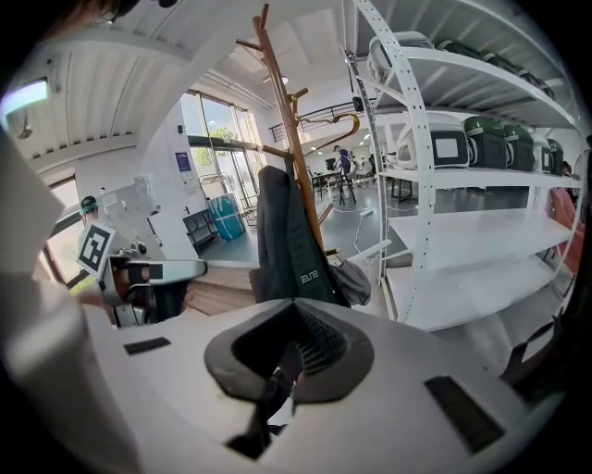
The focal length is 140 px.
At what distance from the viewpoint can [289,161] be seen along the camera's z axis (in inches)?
14.60

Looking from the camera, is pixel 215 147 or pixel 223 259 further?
pixel 215 147

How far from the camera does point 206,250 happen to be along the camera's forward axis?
2601mm

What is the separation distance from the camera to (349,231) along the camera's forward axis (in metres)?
1.751

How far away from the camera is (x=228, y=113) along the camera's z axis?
154.16 inches

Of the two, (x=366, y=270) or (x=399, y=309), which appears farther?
(x=366, y=270)

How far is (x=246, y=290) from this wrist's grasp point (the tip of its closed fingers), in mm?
1499

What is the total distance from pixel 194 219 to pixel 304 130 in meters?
5.736

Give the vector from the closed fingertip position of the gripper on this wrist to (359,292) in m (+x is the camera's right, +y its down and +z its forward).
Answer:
(0.220, 0.146, 0.318)

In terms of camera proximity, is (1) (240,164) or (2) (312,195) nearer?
(2) (312,195)

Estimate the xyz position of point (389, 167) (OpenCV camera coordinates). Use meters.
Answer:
(0.617, -0.431, 0.767)

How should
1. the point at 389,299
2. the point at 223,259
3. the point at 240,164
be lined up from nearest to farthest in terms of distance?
the point at 389,299 < the point at 223,259 < the point at 240,164

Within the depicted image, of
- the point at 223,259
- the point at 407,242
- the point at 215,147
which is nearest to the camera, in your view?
the point at 407,242

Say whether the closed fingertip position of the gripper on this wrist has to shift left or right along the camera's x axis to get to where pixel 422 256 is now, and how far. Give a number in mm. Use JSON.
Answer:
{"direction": "right", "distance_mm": 481}

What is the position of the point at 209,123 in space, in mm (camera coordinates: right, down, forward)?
(-2726, -3446, 3315)

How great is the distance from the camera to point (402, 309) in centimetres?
56.1

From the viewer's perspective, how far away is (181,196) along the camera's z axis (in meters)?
2.430

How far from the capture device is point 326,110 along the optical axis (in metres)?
4.721

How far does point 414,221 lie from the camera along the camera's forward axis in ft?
2.562

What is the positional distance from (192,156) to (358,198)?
4369mm

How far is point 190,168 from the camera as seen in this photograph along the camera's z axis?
2714mm

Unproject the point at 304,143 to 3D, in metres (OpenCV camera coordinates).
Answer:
(0.398, -4.039, 5.653)

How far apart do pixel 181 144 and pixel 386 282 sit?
14.891 ft

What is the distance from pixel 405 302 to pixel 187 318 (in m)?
2.131

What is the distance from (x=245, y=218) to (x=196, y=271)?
3.936 metres

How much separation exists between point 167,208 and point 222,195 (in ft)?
3.450

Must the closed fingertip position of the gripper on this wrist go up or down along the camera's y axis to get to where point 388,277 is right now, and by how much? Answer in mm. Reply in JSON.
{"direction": "down", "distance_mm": 332}
